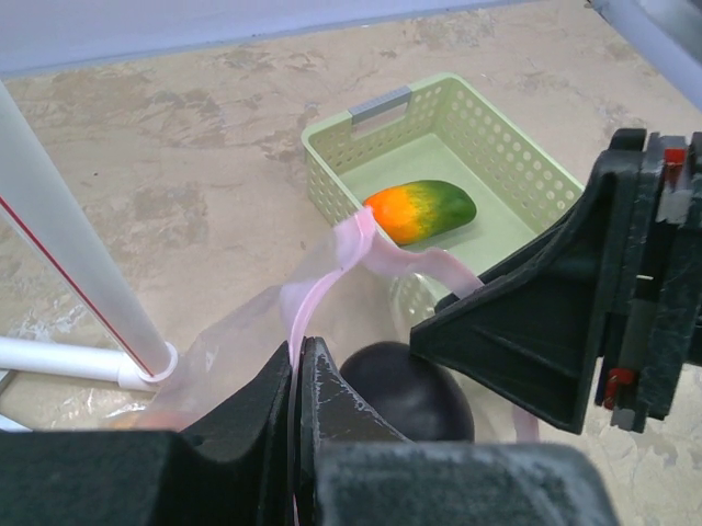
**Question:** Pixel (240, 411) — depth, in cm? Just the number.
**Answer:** 8.6

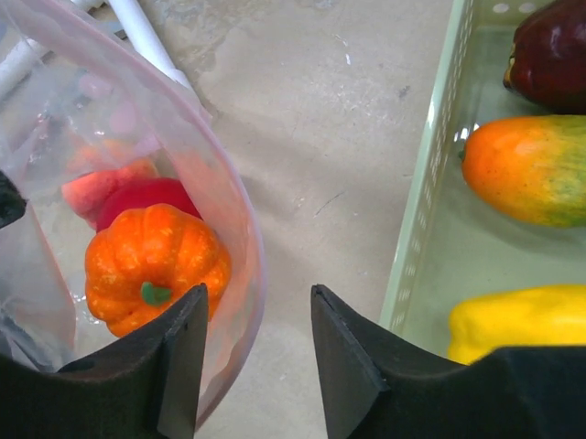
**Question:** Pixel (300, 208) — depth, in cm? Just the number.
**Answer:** 31.5

